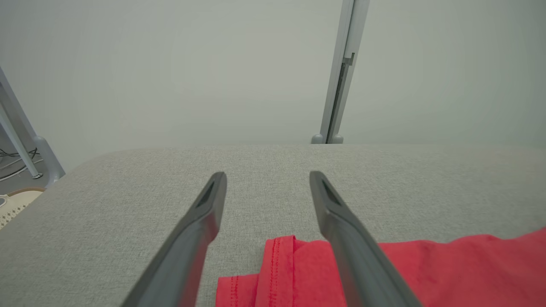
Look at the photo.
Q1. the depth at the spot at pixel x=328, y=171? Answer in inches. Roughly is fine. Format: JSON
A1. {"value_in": 13}

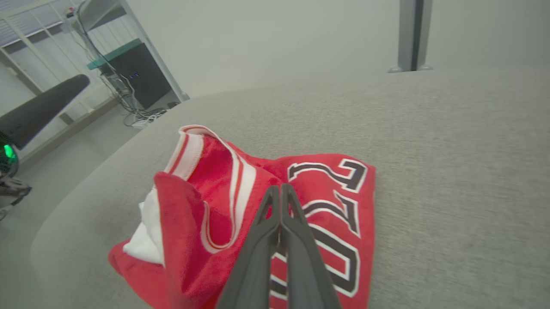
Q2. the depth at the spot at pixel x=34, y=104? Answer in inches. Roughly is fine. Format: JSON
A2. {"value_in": 7}

